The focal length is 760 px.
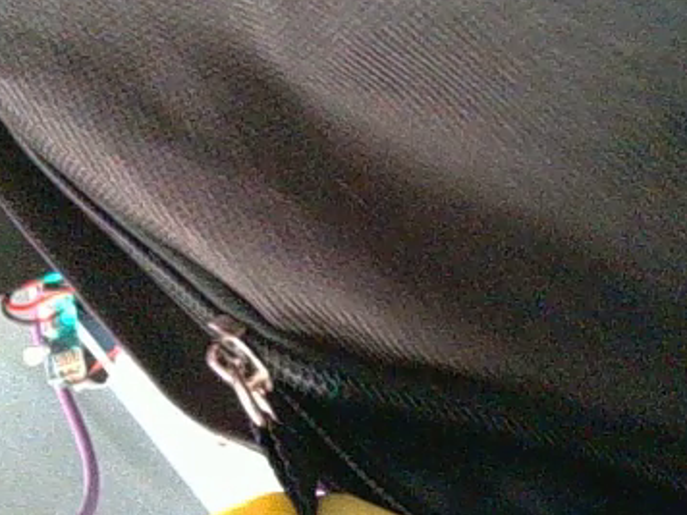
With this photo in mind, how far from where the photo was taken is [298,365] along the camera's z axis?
9.7 centimetres

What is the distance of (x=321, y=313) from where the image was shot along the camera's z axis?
0.319ft

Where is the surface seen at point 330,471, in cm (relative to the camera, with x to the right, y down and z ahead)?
(-0.2, 2.7, 9.7)

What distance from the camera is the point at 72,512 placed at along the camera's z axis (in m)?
0.481

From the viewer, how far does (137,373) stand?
1.164 feet

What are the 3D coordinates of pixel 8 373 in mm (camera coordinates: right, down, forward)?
(-227, 78, 500)

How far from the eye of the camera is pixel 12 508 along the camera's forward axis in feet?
1.922

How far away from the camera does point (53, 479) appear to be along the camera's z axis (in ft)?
1.621

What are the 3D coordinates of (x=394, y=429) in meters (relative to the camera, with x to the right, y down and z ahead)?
(0.006, 0.022, 0.097)

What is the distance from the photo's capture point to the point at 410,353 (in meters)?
0.096

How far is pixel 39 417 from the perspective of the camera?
1.565 ft

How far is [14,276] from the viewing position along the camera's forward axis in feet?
1.026
